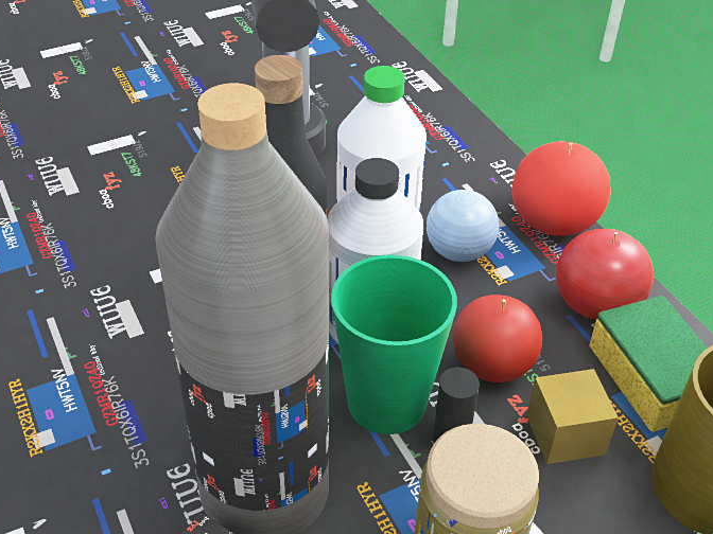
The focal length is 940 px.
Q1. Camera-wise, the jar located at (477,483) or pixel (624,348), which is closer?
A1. jar located at (477,483)

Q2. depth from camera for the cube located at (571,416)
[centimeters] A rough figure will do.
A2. 63

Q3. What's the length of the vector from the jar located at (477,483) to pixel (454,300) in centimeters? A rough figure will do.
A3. 13

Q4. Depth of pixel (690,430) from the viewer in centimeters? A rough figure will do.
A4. 58

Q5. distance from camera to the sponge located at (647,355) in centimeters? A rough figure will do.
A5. 68

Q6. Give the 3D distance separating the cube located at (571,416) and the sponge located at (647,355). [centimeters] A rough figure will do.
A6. 9

